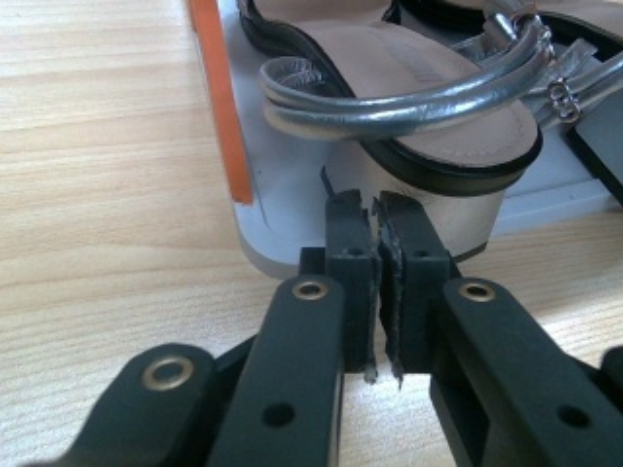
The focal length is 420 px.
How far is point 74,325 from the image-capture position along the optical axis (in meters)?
0.142

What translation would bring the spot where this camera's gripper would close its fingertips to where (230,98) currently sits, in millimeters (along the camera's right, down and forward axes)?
(-39, -40, 35)

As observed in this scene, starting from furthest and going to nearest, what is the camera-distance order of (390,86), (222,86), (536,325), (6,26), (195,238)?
1. (6,26)
2. (195,238)
3. (222,86)
4. (390,86)
5. (536,325)

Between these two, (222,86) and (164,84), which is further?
(164,84)

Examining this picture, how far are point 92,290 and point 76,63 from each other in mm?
125

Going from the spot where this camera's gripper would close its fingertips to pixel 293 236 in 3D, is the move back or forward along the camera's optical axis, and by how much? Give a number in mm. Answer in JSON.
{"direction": "forward", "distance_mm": 45}

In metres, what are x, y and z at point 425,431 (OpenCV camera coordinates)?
(0.035, 0.061, 0.128)

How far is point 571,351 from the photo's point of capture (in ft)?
0.472

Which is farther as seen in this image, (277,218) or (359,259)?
(277,218)

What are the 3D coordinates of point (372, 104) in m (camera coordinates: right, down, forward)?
(0.012, -0.026, 0.084)

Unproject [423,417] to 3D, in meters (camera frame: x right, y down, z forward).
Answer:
(0.035, 0.058, 0.130)

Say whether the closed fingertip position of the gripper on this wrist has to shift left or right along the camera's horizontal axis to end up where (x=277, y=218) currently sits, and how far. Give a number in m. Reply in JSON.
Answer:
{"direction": "left", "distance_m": 0.025}

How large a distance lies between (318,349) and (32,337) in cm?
11.9

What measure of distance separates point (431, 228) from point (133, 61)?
0.188 m

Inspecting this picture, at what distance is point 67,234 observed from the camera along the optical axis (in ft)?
0.523

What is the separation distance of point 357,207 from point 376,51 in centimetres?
4.8

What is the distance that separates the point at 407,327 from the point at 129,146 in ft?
0.493

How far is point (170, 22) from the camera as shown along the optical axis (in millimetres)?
233

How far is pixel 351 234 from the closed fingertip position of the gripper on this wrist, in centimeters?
1.8

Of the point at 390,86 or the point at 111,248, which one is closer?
the point at 390,86

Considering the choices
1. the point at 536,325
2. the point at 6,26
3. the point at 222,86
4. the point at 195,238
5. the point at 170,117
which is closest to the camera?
the point at 536,325

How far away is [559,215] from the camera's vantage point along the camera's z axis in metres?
0.172

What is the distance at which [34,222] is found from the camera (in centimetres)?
16.1

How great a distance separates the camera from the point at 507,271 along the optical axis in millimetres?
161

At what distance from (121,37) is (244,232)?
0.144 m

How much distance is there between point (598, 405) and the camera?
48 mm

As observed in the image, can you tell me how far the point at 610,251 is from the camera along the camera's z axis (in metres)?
0.168
